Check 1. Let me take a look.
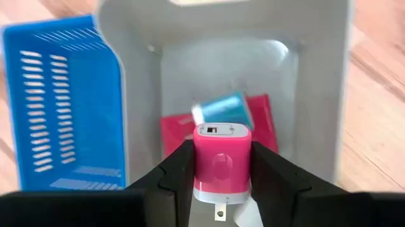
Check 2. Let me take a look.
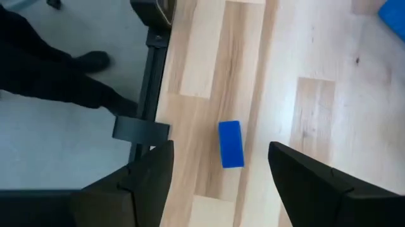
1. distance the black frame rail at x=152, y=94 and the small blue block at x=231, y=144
That's roughly 0.113 meters.
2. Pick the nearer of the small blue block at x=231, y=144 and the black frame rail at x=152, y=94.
The small blue block, it seems.
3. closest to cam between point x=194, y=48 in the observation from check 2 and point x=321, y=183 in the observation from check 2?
Point x=321, y=183 in the observation from check 2 is closest.
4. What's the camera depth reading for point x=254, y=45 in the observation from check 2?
Somewhere near 0.218 meters.
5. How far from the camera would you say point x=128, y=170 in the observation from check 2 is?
Approximately 0.071 meters.
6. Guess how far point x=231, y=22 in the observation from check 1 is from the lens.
About 0.157 meters from the camera.
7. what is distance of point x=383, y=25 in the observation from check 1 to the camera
It's about 0.155 meters away.
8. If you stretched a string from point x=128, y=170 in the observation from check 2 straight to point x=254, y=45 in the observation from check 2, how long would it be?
Looks like 0.191 meters.
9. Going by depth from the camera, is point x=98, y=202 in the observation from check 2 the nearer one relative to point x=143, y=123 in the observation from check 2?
yes
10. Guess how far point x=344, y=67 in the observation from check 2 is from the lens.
That's 0.209 meters.
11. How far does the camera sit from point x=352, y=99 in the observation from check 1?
It's about 0.166 meters away.
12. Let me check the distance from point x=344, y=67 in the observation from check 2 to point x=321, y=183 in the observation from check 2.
Roughly 0.193 meters in a straight line.
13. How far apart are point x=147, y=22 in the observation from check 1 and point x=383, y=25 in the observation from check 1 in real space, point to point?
That's roughly 0.179 meters.
